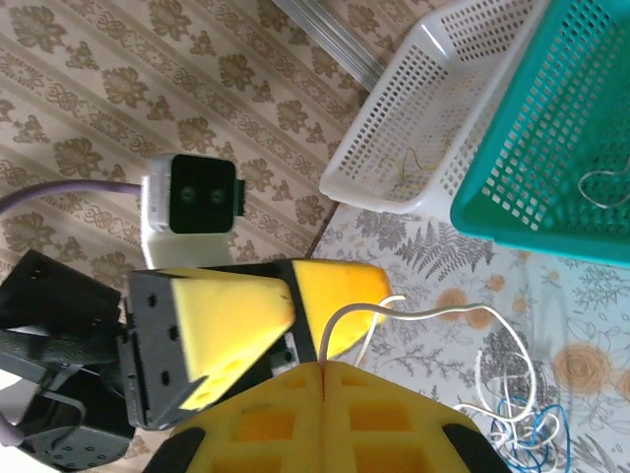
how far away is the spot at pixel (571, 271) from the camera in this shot 13.9 in
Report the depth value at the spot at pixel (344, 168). 24.9 in
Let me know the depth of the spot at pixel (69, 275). 8.7 in
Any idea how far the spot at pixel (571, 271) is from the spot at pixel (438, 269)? 6.0 in
